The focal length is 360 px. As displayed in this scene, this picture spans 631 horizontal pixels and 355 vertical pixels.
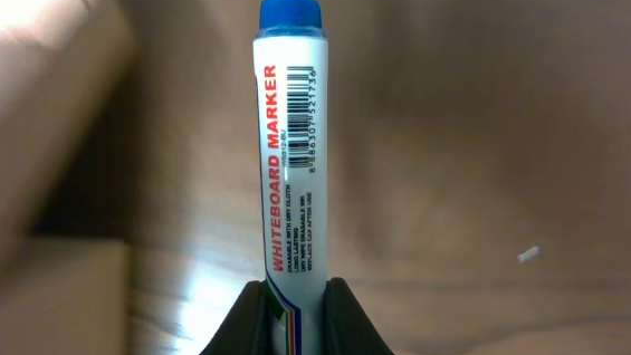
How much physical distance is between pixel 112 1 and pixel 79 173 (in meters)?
0.100

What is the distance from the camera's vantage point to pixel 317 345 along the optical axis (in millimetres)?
84

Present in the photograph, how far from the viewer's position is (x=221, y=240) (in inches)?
8.01

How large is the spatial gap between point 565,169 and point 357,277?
5.30 inches

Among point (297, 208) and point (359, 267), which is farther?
point (359, 267)

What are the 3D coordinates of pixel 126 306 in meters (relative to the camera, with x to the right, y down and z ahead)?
(-0.106, 0.072, 0.198)

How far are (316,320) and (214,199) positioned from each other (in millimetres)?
134

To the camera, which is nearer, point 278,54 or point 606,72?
point 278,54

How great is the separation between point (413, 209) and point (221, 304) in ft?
0.399

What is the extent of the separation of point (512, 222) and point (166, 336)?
0.207 meters

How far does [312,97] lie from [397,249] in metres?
0.155

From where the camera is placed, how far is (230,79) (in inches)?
7.98

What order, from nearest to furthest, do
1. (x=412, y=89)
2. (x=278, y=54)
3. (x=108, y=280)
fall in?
(x=278, y=54), (x=108, y=280), (x=412, y=89)

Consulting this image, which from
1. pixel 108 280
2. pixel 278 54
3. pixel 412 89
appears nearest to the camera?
pixel 278 54

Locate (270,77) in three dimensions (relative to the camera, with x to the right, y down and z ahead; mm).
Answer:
(-9, -20, 71)

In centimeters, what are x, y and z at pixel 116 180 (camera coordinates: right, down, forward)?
(-11.3, 0.2, 20.0)

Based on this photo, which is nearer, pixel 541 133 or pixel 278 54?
pixel 278 54

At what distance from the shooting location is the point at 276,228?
78 mm

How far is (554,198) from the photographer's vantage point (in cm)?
21.3

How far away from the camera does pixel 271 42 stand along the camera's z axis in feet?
0.227

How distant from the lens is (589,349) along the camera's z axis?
0.214 meters

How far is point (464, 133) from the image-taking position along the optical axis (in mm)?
210

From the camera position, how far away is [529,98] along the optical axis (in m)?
0.211
